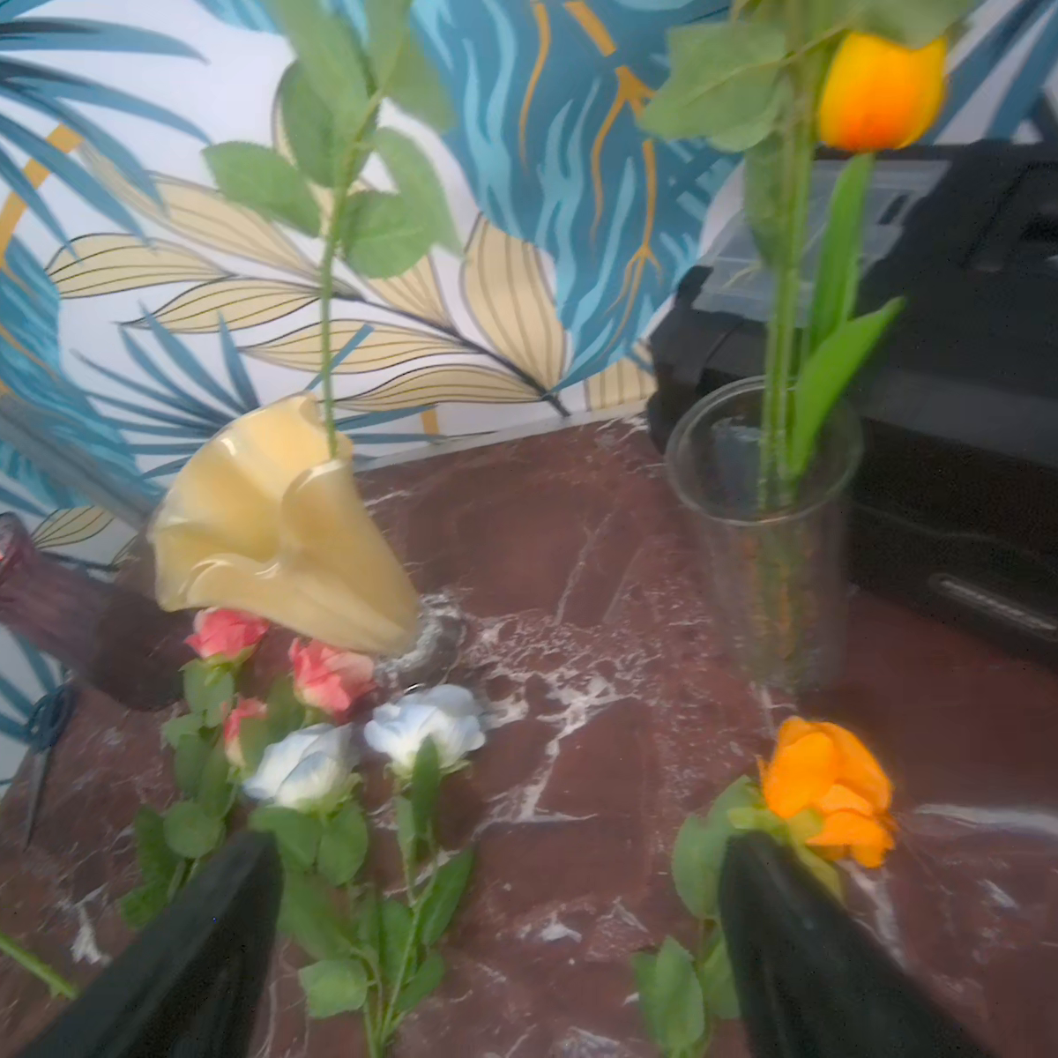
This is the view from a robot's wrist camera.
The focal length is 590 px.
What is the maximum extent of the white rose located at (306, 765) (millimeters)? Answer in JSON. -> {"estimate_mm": 77}
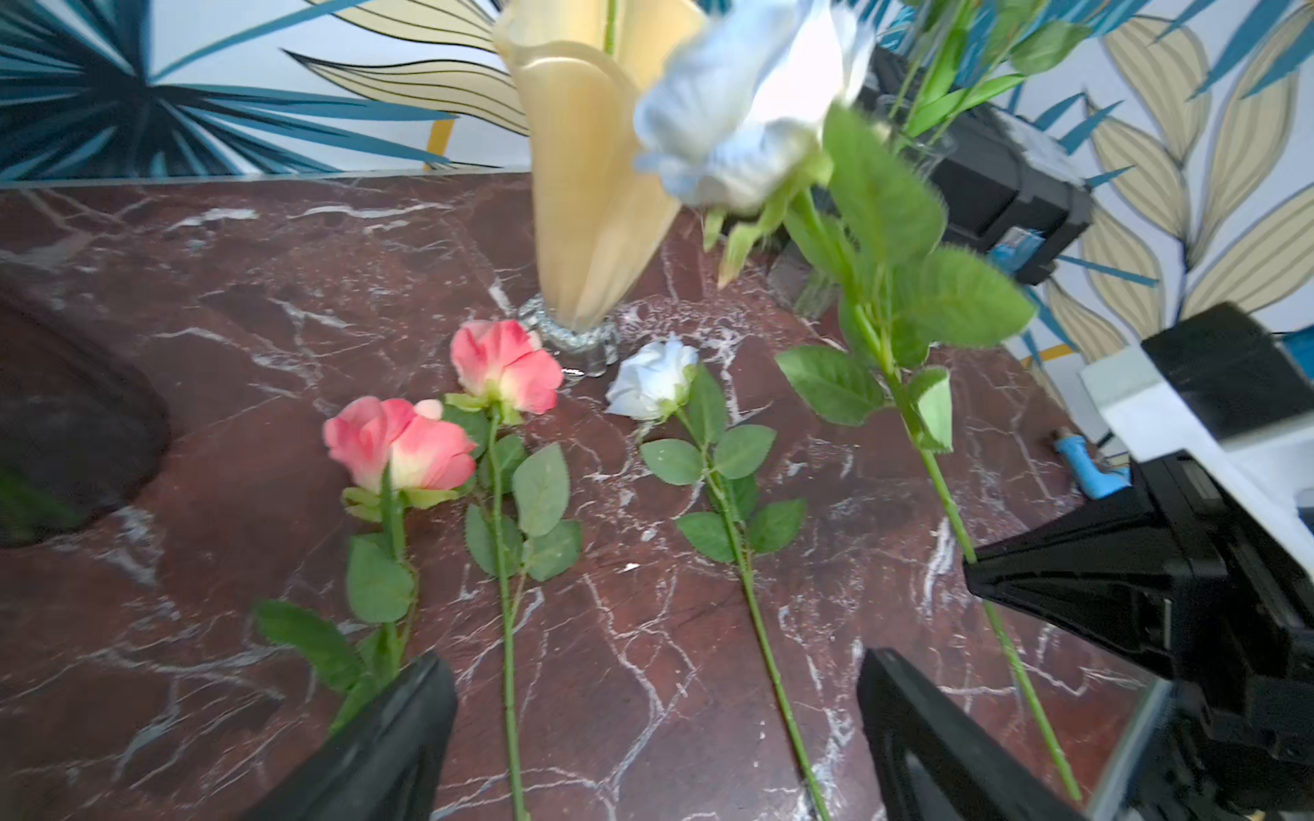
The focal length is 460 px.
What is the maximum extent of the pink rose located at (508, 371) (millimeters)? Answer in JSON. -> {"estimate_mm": 80}
